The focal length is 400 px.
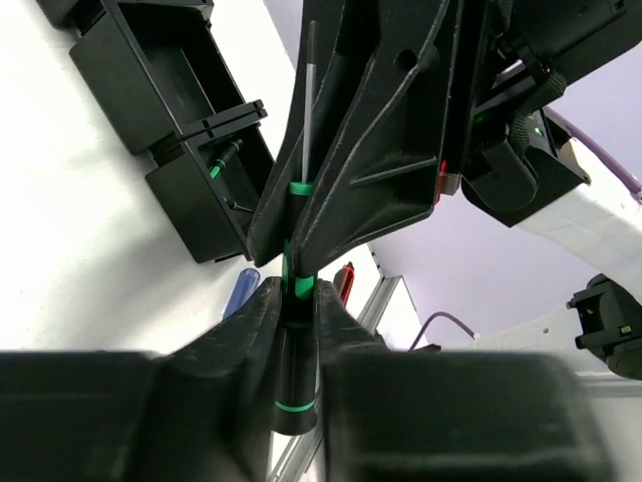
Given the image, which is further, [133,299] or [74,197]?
[133,299]

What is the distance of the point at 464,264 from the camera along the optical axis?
787 millimetres

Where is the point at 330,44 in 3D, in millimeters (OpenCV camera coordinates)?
(6, -72, 140)

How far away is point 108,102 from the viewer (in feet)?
1.15

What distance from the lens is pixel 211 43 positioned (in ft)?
1.46

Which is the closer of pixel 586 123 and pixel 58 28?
pixel 58 28

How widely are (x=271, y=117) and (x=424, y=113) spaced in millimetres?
479

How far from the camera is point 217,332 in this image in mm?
94

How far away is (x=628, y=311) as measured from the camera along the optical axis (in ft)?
1.18

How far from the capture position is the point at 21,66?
30.6cm

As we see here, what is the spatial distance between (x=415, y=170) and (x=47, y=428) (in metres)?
0.14

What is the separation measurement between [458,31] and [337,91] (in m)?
0.05

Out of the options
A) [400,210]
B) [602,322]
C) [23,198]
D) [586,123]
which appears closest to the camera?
[400,210]

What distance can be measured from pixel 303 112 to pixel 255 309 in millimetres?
71

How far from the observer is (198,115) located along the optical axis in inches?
18.02

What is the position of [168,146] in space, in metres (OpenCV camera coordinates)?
(-0.130, -0.088, 0.349)

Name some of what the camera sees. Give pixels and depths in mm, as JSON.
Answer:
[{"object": "shaft", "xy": [309, 100], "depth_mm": 137}, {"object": "tray", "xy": [120, 70], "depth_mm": 324}, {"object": "thin green-handled screwdriver", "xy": [298, 387], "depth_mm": 139}]

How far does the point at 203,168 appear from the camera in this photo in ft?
1.11
